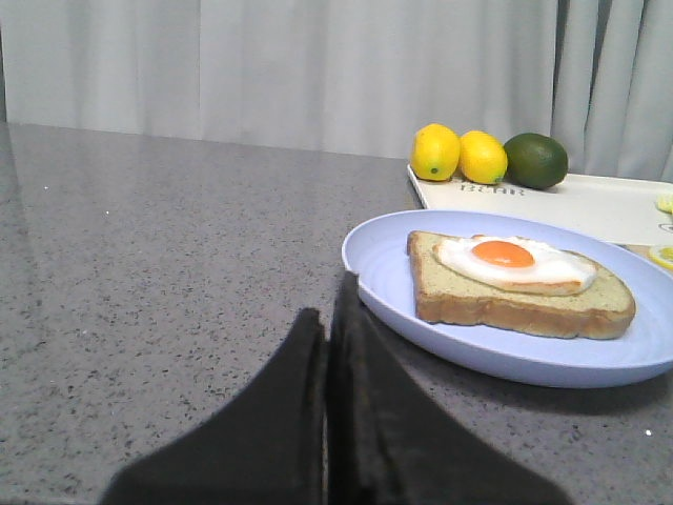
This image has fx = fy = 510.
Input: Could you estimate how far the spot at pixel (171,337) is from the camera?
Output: 0.290 meters
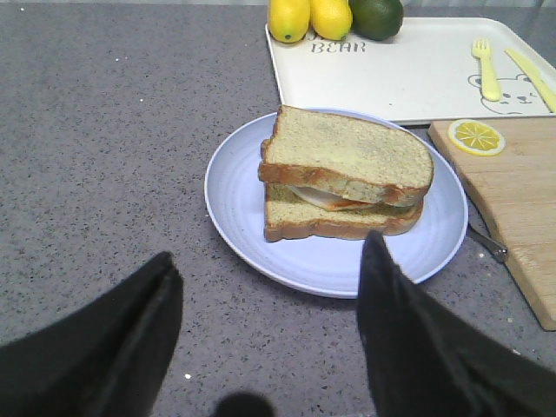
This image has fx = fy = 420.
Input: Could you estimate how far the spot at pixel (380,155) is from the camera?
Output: 0.360 meters
